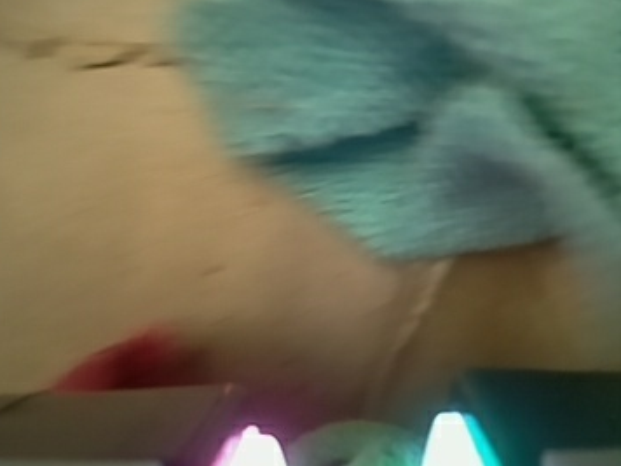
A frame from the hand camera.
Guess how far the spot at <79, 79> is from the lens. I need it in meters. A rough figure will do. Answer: about 0.11m
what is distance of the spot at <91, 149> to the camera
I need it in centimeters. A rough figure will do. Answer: about 11cm
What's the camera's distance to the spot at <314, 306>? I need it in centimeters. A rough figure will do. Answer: about 11cm
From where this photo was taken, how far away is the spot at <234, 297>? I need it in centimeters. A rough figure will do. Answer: about 11cm
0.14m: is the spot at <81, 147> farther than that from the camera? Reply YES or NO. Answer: NO
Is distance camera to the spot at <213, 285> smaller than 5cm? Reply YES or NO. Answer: NO
